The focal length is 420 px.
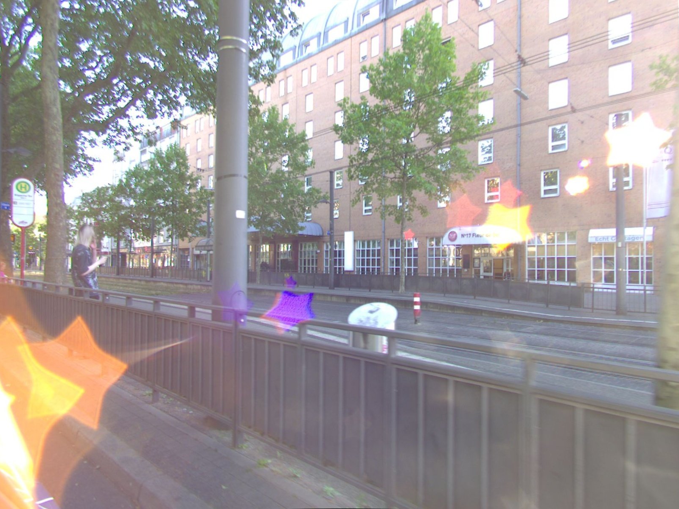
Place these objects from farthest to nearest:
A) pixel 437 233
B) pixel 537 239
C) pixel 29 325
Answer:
pixel 437 233
pixel 537 239
pixel 29 325

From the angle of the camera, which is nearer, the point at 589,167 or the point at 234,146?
the point at 234,146

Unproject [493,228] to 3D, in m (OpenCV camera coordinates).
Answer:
(9.77, -1.57, 26.61)

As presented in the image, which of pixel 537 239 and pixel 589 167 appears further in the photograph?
pixel 537 239

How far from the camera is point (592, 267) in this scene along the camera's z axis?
25.4 meters

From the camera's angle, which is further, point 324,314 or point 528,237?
point 528,237

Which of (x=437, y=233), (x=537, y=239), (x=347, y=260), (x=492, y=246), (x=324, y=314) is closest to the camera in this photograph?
(x=324, y=314)

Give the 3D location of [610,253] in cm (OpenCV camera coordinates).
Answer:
(1604, -8, 2478)

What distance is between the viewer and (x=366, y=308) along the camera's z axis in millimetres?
15633

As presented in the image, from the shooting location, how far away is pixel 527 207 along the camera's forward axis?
91.5 feet

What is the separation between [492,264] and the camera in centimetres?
2974

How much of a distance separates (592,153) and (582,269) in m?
6.86

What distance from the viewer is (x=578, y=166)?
25.8 metres

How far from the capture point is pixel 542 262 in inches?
1253

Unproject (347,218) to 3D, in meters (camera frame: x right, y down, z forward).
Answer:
(0.81, -3.25, 39.22)

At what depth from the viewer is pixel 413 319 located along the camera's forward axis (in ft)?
39.5

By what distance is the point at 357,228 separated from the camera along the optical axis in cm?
3830

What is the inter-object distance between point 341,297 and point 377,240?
65.4ft

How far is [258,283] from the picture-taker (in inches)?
1066

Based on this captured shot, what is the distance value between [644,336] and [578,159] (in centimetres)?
1974

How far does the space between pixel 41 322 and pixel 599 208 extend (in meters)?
27.4

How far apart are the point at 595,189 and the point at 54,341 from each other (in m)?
27.5

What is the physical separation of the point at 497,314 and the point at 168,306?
9.81 metres
